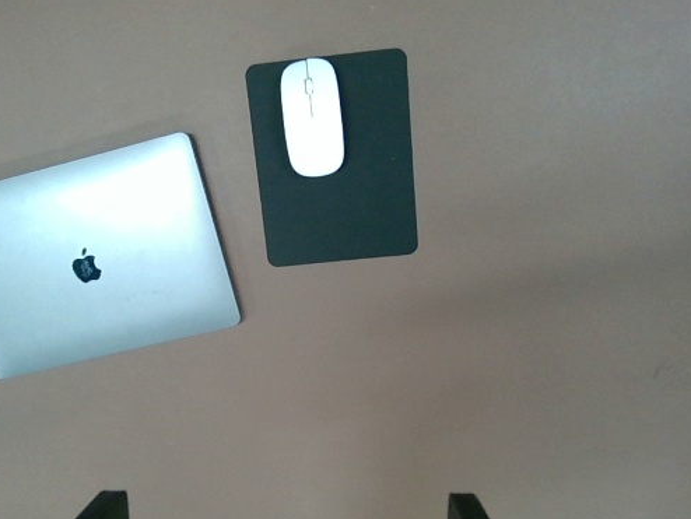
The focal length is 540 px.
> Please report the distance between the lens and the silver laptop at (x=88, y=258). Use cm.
That's 59.6 cm.
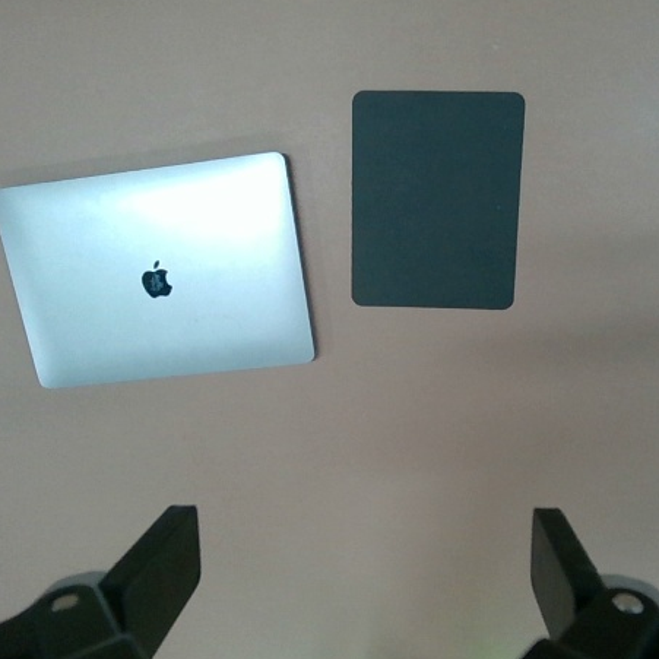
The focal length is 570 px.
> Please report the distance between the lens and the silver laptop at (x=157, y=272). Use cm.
That's 57.9 cm.
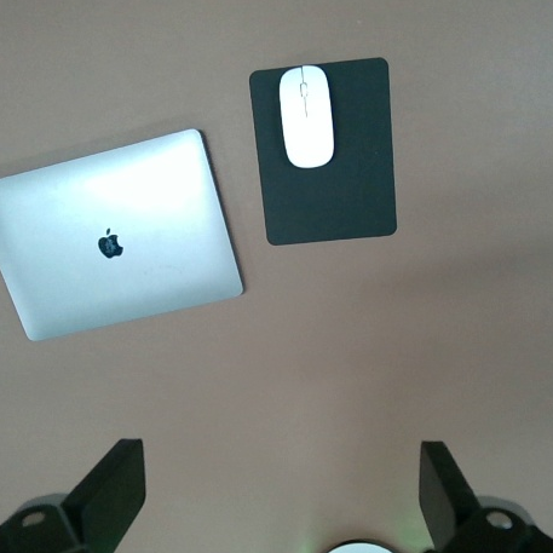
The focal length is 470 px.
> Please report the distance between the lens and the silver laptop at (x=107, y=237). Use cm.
That's 59.8 cm.
